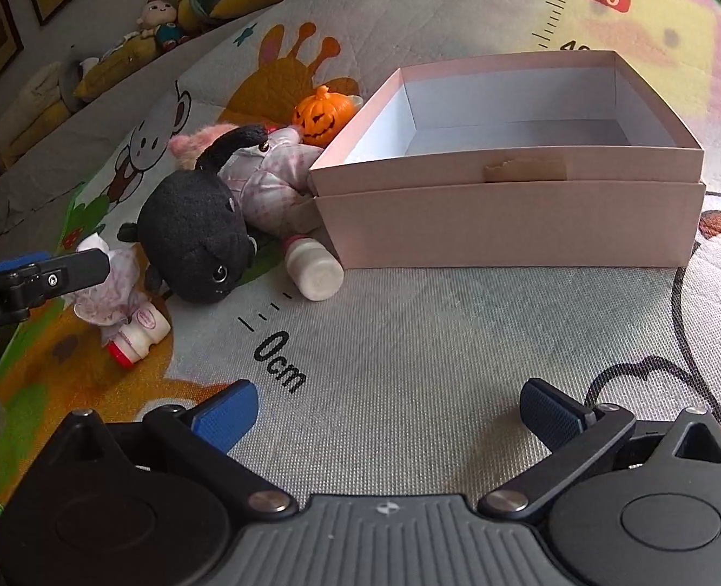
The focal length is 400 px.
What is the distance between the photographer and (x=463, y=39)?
1.141 ft

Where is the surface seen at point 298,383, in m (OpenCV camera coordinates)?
(-0.030, 0.044, 0.189)

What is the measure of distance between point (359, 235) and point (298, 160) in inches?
4.05

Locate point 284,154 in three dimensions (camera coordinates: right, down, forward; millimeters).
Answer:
(-58, -102, 284)

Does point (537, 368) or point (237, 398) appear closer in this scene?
point (237, 398)

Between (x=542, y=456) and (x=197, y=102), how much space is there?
628 mm

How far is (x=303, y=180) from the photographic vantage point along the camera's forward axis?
0.283 meters

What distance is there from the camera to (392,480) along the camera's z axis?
141mm

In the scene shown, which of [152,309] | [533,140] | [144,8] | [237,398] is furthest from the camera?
[144,8]

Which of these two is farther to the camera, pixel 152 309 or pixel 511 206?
pixel 152 309

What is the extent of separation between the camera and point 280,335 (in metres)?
0.219

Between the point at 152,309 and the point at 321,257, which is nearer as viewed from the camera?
the point at 321,257

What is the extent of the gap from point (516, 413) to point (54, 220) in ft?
4.902

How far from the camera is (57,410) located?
0.227 metres

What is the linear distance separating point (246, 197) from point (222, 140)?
0.185ft

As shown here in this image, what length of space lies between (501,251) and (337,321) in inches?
3.65

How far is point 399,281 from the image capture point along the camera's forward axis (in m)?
0.220

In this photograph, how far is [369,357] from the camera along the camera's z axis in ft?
0.618

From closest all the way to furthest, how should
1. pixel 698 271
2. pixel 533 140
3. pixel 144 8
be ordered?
pixel 698 271
pixel 533 140
pixel 144 8

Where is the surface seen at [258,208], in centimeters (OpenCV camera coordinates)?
(-7.4, -6.1, 28.0)

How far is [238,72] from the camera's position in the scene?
1.572 feet

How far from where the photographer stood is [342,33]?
15.47 inches

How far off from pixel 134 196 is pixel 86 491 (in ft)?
2.065
